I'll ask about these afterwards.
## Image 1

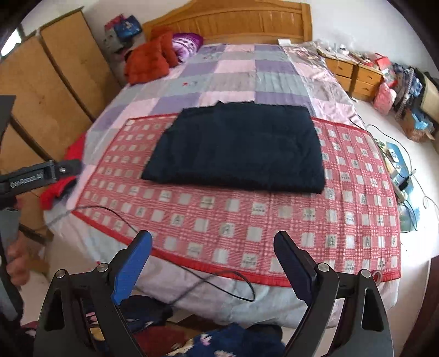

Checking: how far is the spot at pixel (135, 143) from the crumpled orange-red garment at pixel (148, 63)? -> 0.921 meters
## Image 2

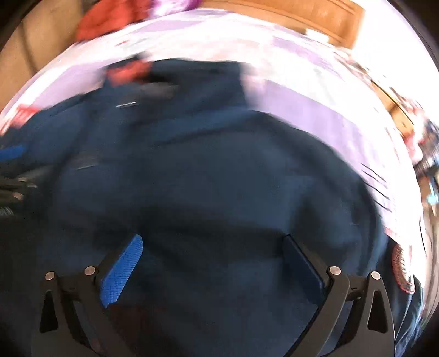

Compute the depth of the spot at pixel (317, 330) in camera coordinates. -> Estimated at 0.040 meters.
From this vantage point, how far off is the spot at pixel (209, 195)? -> It's roughly 0.120 meters from the lens.
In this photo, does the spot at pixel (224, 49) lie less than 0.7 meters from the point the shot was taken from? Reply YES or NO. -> YES
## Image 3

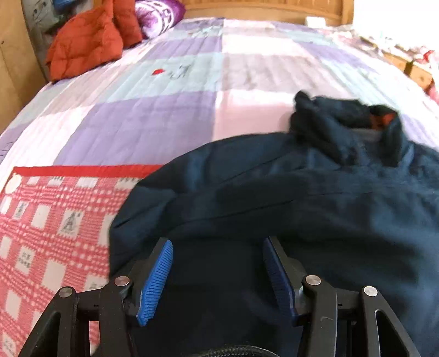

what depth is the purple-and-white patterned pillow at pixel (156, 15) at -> 0.714 meters from the camera.
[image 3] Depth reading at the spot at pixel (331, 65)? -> Looks like 0.490 meters.
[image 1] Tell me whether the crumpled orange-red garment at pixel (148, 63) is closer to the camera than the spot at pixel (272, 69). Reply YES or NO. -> NO
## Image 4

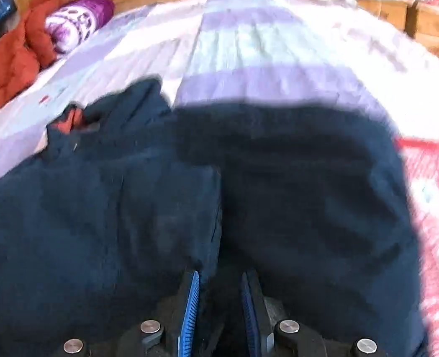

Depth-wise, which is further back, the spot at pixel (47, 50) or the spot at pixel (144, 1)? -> The spot at pixel (144, 1) sits farther back.
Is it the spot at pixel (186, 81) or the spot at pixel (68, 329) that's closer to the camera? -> The spot at pixel (68, 329) is closer to the camera.
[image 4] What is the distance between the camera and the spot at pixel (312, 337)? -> It's roughly 0.064 meters from the lens.
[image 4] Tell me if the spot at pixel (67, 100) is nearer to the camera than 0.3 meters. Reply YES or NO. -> NO
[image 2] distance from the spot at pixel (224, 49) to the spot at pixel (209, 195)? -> It's about 0.370 meters.
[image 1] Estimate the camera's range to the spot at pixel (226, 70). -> The depth is 1.086 meters.
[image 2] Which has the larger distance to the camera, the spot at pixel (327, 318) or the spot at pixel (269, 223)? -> That would be the spot at pixel (269, 223).
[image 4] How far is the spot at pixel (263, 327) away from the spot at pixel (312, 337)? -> roughly 0.014 meters
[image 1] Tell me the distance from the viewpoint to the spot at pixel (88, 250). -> 0.582 meters from the camera.
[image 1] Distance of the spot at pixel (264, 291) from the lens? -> It's about 0.420 meters away.
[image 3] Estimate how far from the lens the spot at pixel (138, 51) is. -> The spot at pixel (138, 51) sits about 0.675 meters away.
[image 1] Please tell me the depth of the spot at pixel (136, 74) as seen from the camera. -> Estimated at 1.301 meters.
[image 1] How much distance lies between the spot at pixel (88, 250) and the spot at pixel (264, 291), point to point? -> Looks like 0.619 meters.
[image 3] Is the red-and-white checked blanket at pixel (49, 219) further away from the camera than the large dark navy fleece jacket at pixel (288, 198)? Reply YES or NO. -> YES
